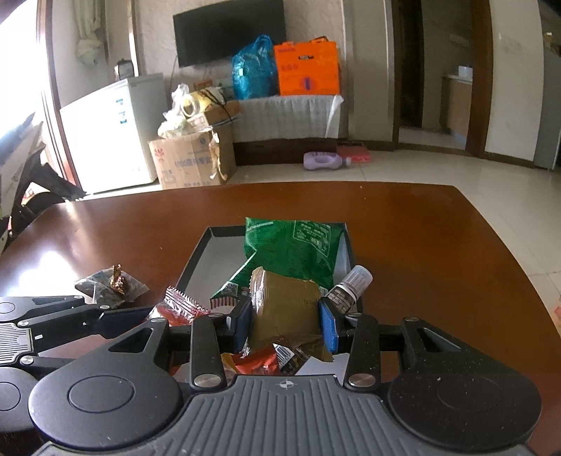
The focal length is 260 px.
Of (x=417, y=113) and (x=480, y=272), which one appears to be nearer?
(x=480, y=272)

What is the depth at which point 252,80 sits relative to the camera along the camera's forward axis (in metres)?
1.584

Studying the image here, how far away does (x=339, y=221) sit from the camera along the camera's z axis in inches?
15.11

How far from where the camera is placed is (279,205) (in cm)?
43.5

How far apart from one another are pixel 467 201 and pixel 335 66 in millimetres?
1436

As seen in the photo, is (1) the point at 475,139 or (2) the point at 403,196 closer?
(2) the point at 403,196

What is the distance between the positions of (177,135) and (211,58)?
35.36 inches

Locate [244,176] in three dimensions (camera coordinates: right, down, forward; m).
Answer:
(-0.300, -0.438, 1.750)

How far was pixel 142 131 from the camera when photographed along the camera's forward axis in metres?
1.621

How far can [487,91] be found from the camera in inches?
63.15

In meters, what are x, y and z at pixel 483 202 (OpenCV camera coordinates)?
(1.263, -0.241, 1.329)

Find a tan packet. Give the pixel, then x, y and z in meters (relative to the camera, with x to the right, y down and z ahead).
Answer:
[286, 309], at (-0.001, 0.034, 0.125)

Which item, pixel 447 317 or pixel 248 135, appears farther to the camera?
pixel 248 135

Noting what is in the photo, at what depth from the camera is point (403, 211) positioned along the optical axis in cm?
39.3

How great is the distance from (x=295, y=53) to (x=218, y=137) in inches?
29.96

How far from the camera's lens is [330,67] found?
55.51 inches

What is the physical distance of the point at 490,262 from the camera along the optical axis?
0.278 meters

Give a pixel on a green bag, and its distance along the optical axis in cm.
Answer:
(291,247), 22.8 cm

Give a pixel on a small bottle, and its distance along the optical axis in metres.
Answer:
(351, 288), 0.200 metres

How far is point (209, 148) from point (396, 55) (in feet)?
5.468
